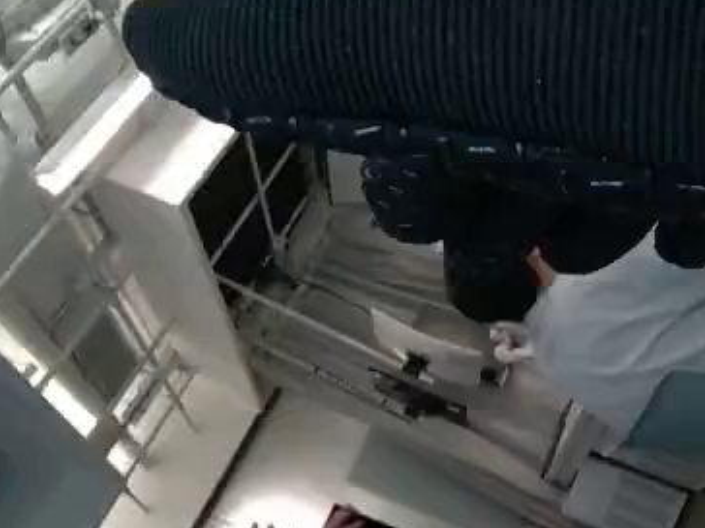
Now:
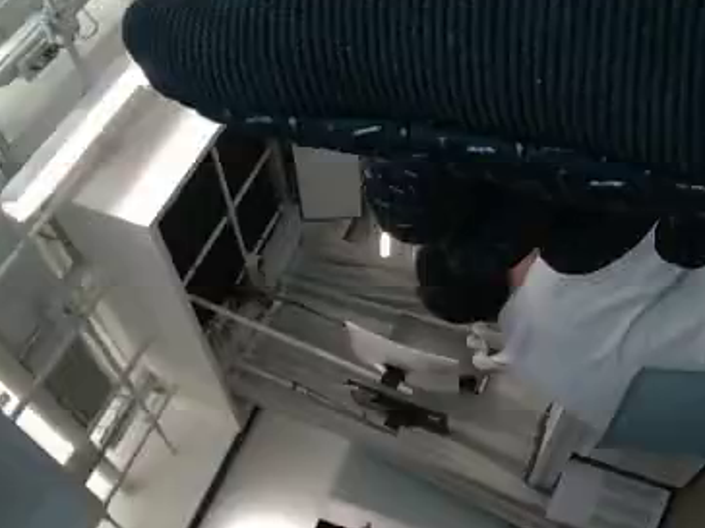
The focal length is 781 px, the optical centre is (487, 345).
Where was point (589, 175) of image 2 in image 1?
on the gripper
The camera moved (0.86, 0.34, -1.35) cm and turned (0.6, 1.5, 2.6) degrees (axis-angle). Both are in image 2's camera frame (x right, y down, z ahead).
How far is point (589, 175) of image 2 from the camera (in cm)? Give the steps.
Same point in image 1: it moves with the camera, so can't triangulate
Depth by eye: about 7.8 cm
